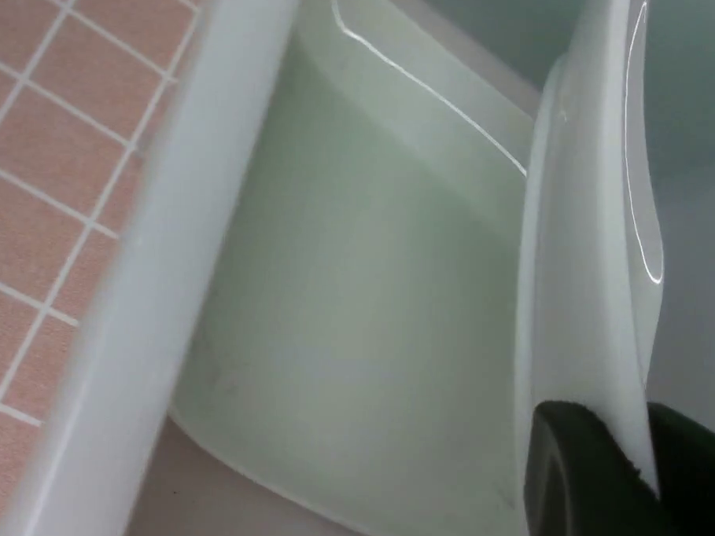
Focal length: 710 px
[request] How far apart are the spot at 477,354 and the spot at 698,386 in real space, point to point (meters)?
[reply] They're about 0.154 meters apart.
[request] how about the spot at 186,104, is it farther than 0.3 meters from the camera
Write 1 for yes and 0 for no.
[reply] 0
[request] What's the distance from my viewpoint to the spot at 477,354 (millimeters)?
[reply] I'd say 383 millimeters.
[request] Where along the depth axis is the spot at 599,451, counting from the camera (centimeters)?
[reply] I'd estimate 10.1 centimeters.
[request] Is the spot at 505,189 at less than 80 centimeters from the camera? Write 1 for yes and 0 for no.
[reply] 1
